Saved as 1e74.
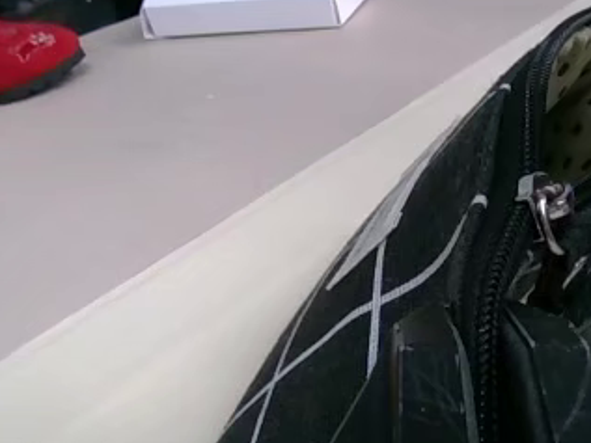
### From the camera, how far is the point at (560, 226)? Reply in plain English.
It's 10.8 centimeters away.

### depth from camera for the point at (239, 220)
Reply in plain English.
About 32.2 centimeters from the camera.

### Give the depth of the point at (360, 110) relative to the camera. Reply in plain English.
Maybe 40.7 centimeters.

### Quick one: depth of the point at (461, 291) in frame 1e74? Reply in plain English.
Its depth is about 9.2 centimeters.

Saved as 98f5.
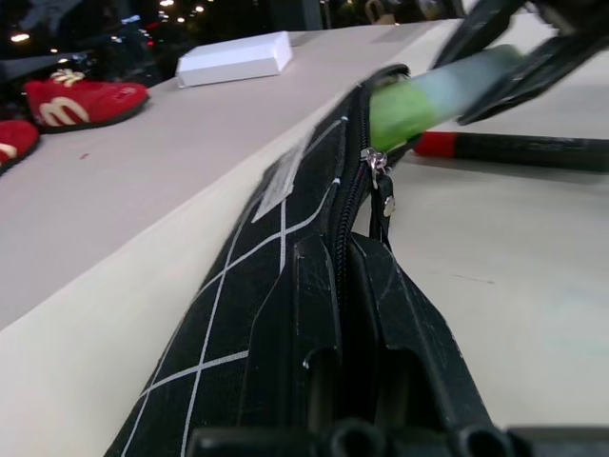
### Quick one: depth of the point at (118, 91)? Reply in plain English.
It's roughly 50.3 centimeters from the lens.

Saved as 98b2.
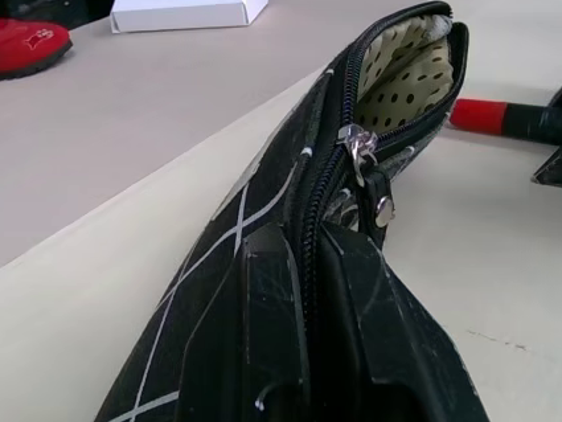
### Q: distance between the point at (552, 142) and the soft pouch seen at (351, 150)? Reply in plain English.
They're about 20.8 centimeters apart.

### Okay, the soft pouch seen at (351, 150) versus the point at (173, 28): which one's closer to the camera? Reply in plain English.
The soft pouch seen at (351, 150) is closest.

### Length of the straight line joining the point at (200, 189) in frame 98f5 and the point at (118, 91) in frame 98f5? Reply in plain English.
Close to 30.5 centimeters.

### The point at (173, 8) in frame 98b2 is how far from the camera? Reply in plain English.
About 56.7 centimeters from the camera.

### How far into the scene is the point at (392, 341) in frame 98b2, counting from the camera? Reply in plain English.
6.5 centimeters, roughly.

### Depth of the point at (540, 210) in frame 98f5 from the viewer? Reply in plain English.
It's about 20.2 centimeters away.

